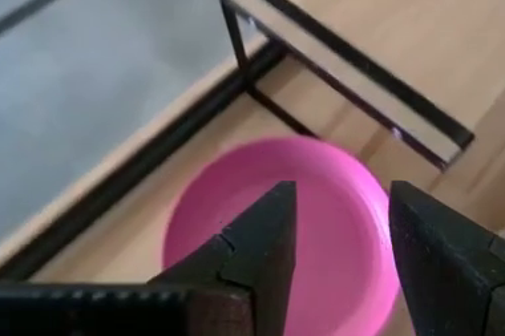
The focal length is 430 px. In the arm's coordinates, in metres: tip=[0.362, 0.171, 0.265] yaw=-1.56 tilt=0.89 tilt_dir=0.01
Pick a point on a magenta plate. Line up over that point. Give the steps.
Magenta plate: at (334, 242)
Going straight down, the gripper lands at: (325, 324)
Error right in the picture ≈ 0.010 m
Error up in the picture ≈ 0.065 m
Picture right, in the arm's axes = (cos(yaw), sin(yaw)) = (cos(-1.56), sin(-1.56)) = (0.011, -1.000)
Picture up, in the arm's axes = (-sin(yaw), cos(yaw)) = (1.000, 0.011)
Move = error right × picture right + error up × picture up = 0.010 × (0.011, -1.000) + 0.065 × (1.000, 0.011) = (0.065, -0.009) m
New position = tip + move = (0.362, 0.171) + (0.065, -0.009) = (0.427, 0.162) m
Length of the move = √(0.065² + (-0.009)²) = 0.066 m
Lined up to begin with (within 0.02 m)? 0.066 ≥ 0.02, so no
